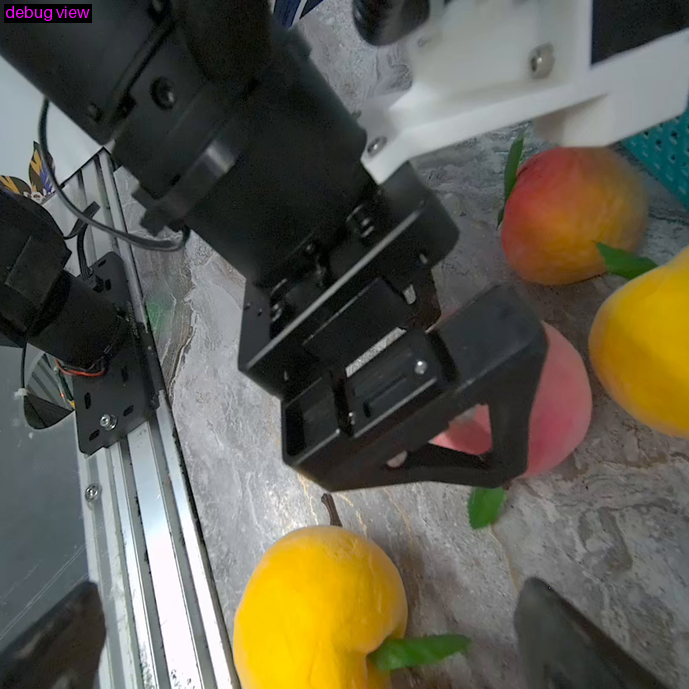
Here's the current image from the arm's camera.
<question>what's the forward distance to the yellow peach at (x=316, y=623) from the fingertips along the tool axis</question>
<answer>4.1cm</answer>
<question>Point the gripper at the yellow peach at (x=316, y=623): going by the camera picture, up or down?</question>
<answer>Down</answer>
